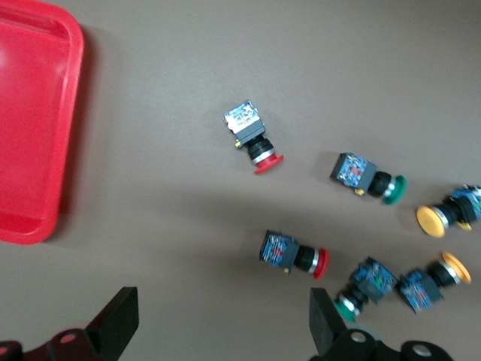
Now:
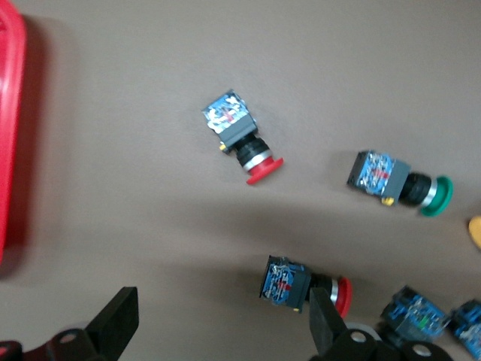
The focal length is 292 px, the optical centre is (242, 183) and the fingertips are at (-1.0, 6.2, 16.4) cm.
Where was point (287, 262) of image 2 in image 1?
[280, 235]
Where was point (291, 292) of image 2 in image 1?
[284, 257]
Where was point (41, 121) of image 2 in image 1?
[87, 112]
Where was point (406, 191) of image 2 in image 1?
[373, 185]
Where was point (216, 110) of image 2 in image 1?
[234, 115]
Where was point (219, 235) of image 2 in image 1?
[228, 212]
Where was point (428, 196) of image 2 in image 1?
[388, 189]
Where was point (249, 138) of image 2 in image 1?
[259, 138]
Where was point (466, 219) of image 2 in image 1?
[415, 207]
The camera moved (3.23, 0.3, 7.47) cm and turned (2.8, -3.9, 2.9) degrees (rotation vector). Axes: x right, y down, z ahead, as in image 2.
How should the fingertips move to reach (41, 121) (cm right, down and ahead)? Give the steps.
In image 1: (87, 112)
Lens distortion: small
Corrected for the turn = (87, 112) rotated by (-2.8, 3.9, -2.9) degrees = (110, 136)
Disparity in x = 110 - 41 = 69 px
Pixels from centre = 110 - 242 = -132 px
Depth = (focal length × move right - pixels from centre × move ahead) / disparity = (292 × 3.23 - (-132) × 7.47) / 69 = (943.16 - (-986.04)) / 69 = 1929.2 / 69 = 28.0 cm
Right of the camera ≈ -19.5 cm
Down from the camera ≈ -6.0 cm
From the fingertips = (right, down, depth) - fingertips = (-19.5, -6.0, 28.0) - (-1.0, 6.2, 16.4) = (-18.5, -12.2, 11.6) cm
Would the fingertips close on that exact spot? no
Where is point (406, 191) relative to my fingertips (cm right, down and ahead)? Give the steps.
In image 1: (373, 185)
Lens distortion: small
Corrected for the turn = (373, 185) rotated by (-2.8, 3.9, -2.9) degrees = (398, 192)
Disparity in x = 398 - 406 = -8 px, too small to triangulate
Estimated depth ≈ 24.6 cm
Right of the camera ≈ 14.0 cm
Down from the camera ≈ 0.6 cm
From the fingertips = (right, down, depth) - fingertips = (14.0, 0.6, 24.6) - (-1.0, 6.2, 16.4) = (15.0, -5.6, 8.2) cm
Would the fingertips close on that exact spot? no
